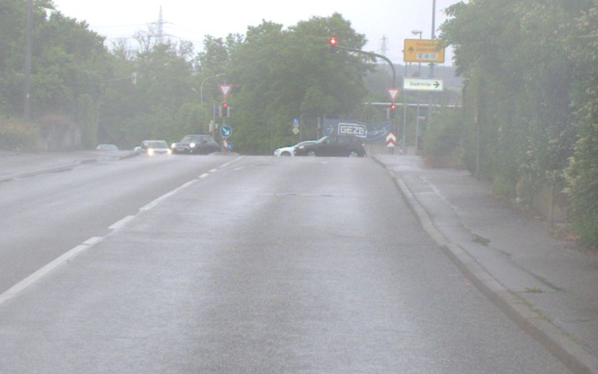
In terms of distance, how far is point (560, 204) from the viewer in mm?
27287

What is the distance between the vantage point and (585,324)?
13805mm

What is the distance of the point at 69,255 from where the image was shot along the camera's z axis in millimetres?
20208

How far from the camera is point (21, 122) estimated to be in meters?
56.4

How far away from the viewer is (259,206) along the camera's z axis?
29852 millimetres

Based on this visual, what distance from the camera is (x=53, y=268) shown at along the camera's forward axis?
18.5 m
